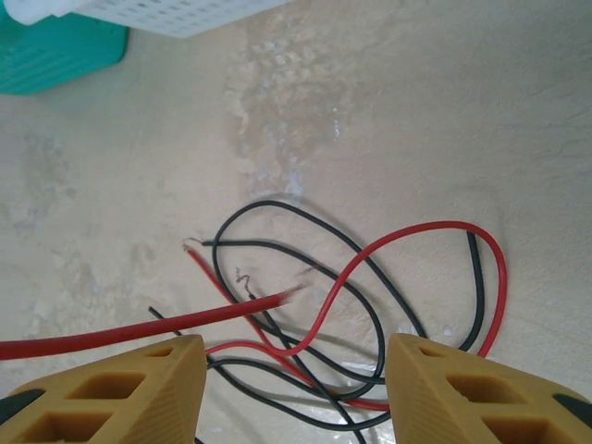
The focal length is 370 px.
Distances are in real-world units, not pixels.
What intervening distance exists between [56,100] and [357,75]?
0.350m

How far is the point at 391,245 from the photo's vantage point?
187 millimetres

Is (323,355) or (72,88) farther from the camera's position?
(72,88)

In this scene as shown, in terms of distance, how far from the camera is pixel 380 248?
190mm

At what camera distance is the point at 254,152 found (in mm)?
240

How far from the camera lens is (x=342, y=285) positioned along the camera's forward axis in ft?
0.654

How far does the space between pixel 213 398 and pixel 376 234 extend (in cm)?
15.7

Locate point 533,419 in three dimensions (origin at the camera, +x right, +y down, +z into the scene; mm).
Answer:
(39, 32, 58)

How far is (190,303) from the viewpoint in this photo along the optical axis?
0.855 feet

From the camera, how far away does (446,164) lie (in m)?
0.176

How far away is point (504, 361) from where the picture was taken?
0.515 feet

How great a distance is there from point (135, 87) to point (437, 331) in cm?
30.3

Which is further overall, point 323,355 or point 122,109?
point 122,109

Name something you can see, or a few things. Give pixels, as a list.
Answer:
- blurred red strand (139,331)

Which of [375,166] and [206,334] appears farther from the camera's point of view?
[206,334]

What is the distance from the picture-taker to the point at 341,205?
0.669ft

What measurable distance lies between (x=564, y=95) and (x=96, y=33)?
32.7 cm

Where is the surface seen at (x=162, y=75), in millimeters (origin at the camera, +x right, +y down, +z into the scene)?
(-108, -119, 298)
